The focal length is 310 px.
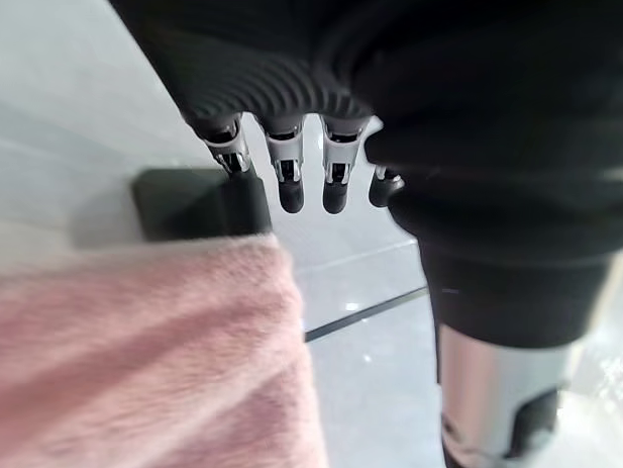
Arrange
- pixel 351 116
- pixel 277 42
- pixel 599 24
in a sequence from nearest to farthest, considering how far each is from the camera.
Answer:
pixel 599 24 → pixel 277 42 → pixel 351 116

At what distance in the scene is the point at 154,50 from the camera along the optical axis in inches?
2.58

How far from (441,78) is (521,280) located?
3.2cm

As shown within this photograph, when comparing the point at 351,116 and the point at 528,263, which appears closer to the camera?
the point at 528,263

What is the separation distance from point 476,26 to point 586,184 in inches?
0.99

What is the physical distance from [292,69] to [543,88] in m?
0.044

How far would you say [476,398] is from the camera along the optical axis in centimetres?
5.9

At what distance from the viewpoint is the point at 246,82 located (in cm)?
7.3

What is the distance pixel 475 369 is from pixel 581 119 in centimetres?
4.3

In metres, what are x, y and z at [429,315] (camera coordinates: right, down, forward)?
(0.118, 0.082, 0.309)

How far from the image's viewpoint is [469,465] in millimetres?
68

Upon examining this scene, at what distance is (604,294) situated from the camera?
0.155 feet

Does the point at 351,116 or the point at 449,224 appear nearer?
the point at 449,224

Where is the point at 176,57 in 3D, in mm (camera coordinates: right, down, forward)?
(-27, -35, 66)

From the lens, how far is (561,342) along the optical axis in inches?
1.91

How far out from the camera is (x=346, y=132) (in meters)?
0.128

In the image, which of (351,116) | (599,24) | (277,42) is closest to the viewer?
(599,24)

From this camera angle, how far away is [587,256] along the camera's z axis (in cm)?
4.4

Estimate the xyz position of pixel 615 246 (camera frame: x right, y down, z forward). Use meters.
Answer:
(0.042, 0.002, 0.043)

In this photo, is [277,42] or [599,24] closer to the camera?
[599,24]

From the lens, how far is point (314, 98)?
8.0 cm

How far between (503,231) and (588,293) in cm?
1.6

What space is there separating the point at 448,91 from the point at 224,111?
64 mm
